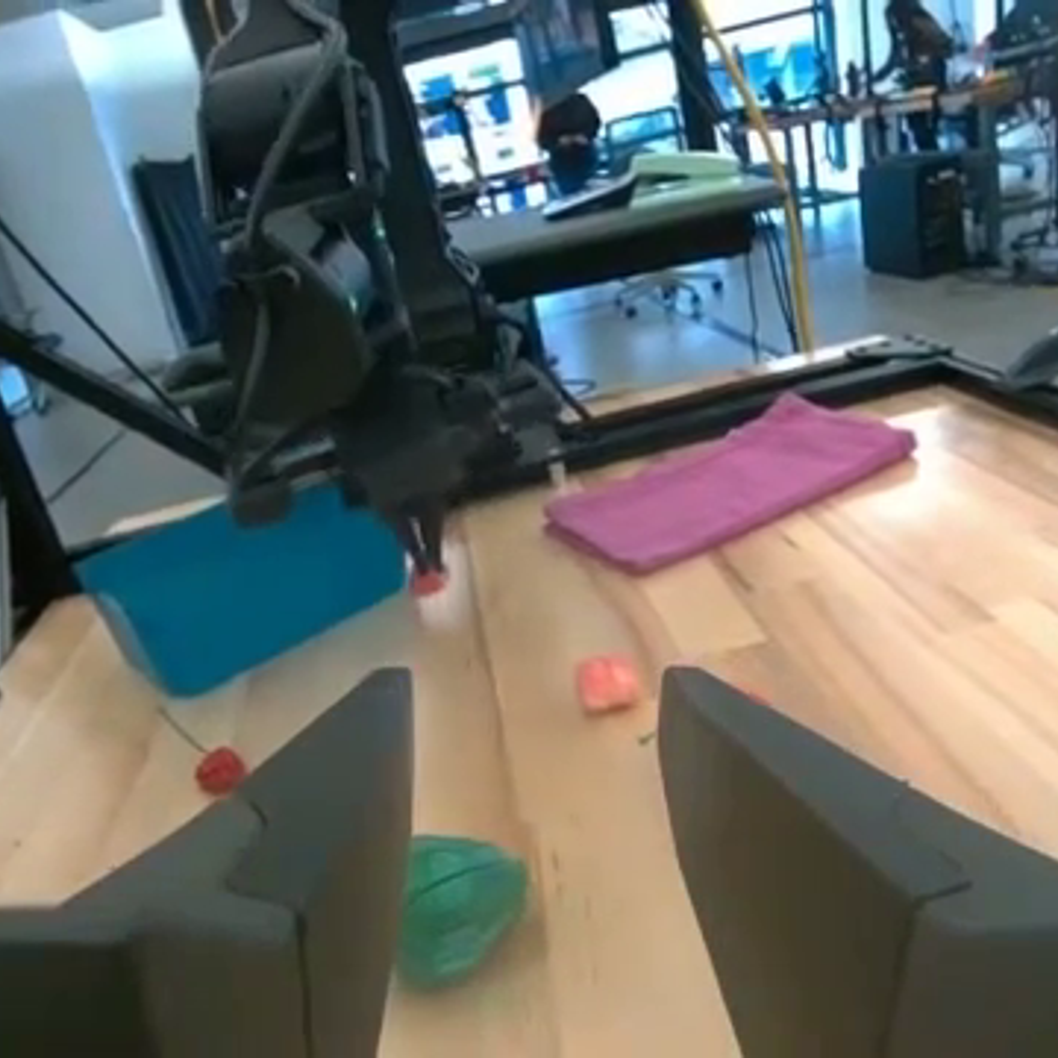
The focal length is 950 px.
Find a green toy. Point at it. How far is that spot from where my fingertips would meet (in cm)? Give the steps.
Where the fingertips would meet: pixel (551, 695), depth ≈ 10.9 cm
Green toy: pixel (462, 891), depth ≈ 30.2 cm
Forward = object depth - fingertip depth = 30.2 - 10.9 = 19.3 cm
Right of the fingertips ≈ -0.9 cm
Down from the fingertips ≈ 9.6 cm
Distance = √(forward² + right² + down²) = √(19.3² + (-0.9)² + 9.6²) = 21.6 cm
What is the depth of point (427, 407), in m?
0.449
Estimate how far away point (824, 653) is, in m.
0.437
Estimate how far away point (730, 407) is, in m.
0.763
